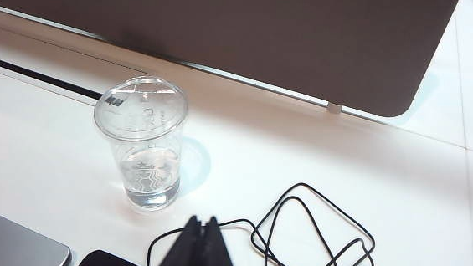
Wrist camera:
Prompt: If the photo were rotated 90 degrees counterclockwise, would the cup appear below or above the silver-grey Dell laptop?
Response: above

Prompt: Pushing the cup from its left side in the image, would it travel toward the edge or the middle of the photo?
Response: the middle

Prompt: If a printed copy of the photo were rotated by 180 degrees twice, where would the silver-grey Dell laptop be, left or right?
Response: left

